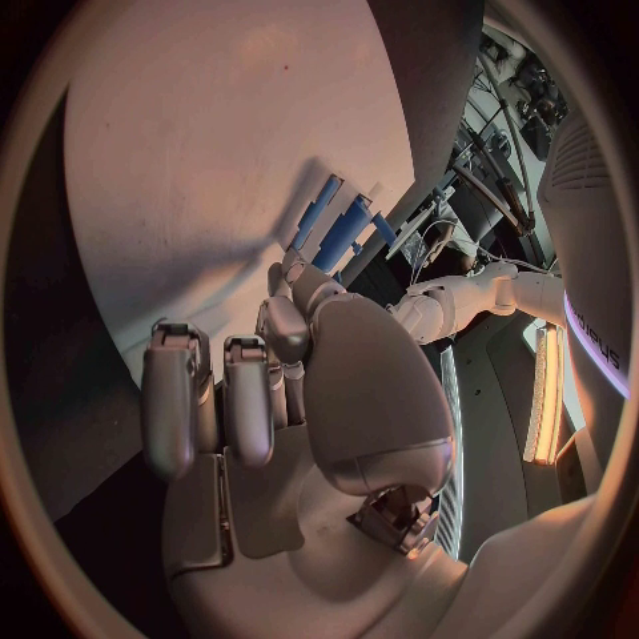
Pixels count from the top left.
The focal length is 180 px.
which nearer point 421,179 or point 348,167: Point 348,167
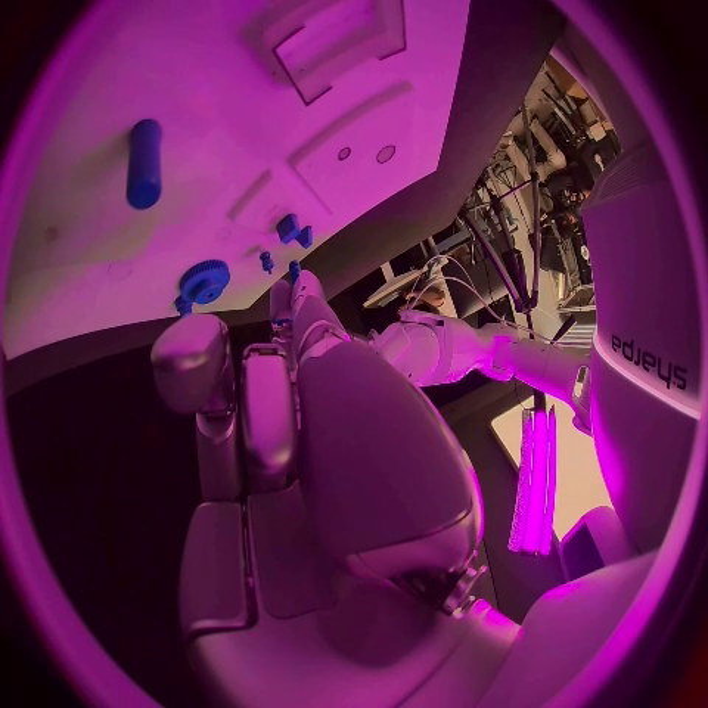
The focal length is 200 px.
which nearer point 491,362 or point 466,311: Point 491,362
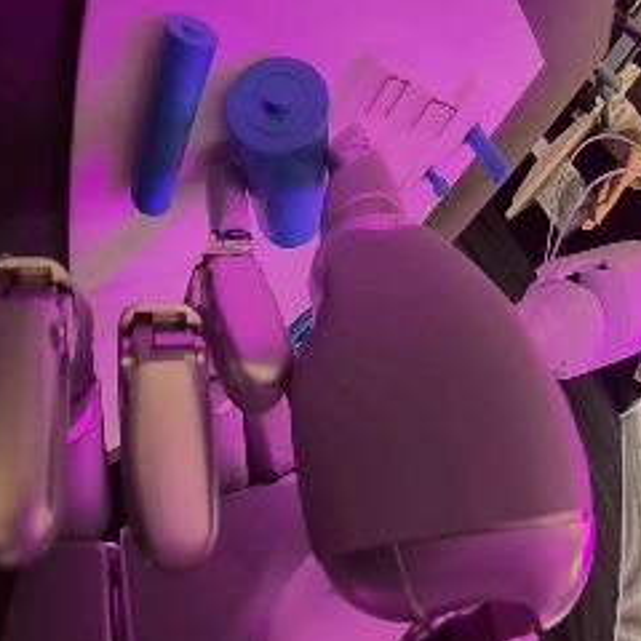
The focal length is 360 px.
which nearer point 92,68 or point 444,118: Point 92,68
